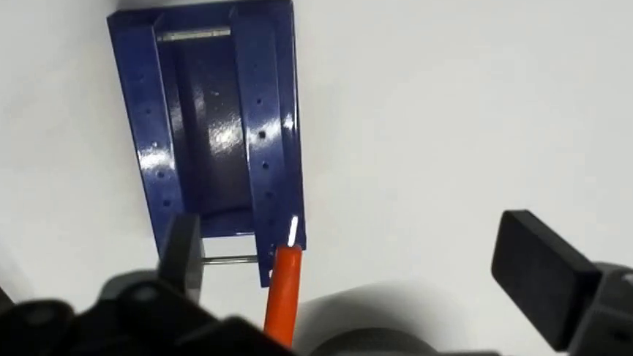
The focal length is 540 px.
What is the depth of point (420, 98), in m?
0.431
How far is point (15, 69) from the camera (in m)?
0.412
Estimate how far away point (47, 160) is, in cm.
44.2
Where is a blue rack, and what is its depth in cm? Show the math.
Pixel: (210, 122)
Endpoints: (199, 3), (221, 264)
Apparent span = sqrt((221 - 199)^2 + (264 - 3)^2) = 262 px
Physical span: about 21.3 cm
Depth = focal length * physical span / apparent span = 540 * 21.3 / 262 = 43.9 cm
